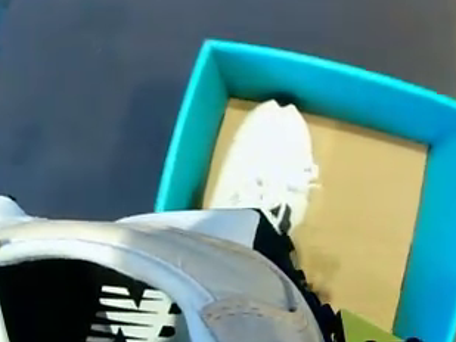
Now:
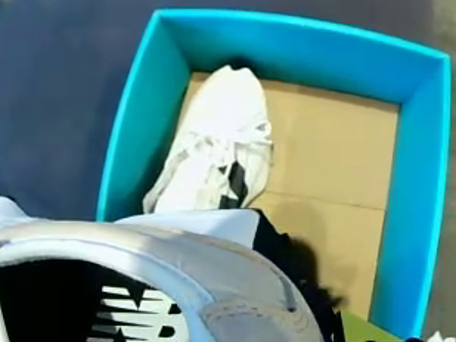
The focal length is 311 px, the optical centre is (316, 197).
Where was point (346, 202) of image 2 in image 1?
[375, 235]
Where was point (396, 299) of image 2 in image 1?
[420, 326]
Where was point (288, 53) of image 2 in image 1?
[335, 95]
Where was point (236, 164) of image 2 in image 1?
[286, 206]
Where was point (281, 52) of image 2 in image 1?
[329, 93]
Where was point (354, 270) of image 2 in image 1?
[379, 296]
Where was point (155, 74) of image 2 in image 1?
[203, 106]
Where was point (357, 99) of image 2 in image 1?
[390, 137]
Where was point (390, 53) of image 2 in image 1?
[434, 107]
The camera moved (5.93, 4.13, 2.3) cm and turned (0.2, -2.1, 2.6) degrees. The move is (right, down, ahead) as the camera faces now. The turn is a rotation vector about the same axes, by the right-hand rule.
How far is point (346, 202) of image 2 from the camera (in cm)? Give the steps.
Match in image 1: (375, 235)
Lens distortion: small
With the camera's turn undone = (375, 235) rotated by (-0.2, 2.1, -2.6) degrees = (389, 233)
Parallax in x = 389 - 346 = 43 px
Pixels from centre = 389 - 316 = 73 px
Depth = (focal length * move right - pixels from centre * move ahead) / parallax = (311 * 5.93 - 73 * 2.3) / 43 = (1844.23 - 167.9) / 43 = 1676.33 / 43 = 39.0 cm
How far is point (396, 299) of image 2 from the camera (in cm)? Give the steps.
Match in image 1: (420, 326)
Lens distortion: too large to triangulate
Estimated depth ≈ 30.4 cm
